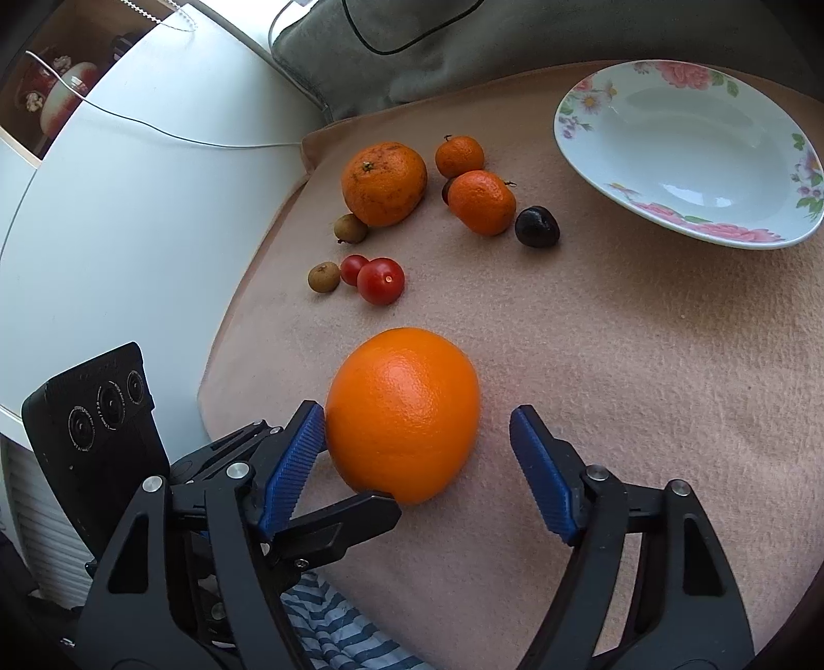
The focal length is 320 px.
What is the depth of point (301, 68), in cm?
31.1
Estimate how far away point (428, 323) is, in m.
0.18
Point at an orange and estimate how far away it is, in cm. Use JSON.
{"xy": [405, 396], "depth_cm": 10.7}
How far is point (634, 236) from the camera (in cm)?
12.8
